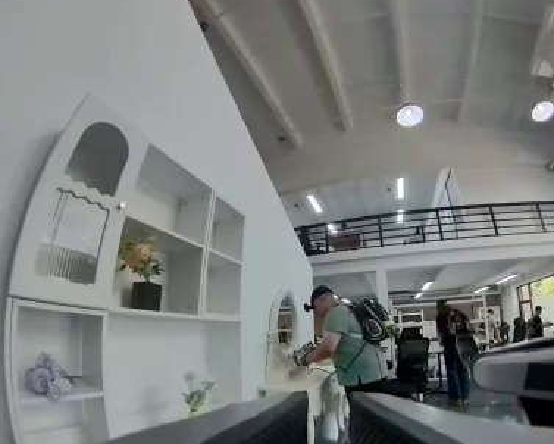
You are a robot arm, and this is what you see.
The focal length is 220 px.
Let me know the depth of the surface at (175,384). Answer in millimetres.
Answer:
918
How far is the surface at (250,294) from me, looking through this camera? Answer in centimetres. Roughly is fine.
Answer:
170
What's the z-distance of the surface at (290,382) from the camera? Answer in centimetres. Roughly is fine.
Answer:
147
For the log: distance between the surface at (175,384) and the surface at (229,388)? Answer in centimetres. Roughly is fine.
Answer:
30
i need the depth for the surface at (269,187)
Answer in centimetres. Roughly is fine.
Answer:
243
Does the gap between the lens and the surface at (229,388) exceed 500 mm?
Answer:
yes
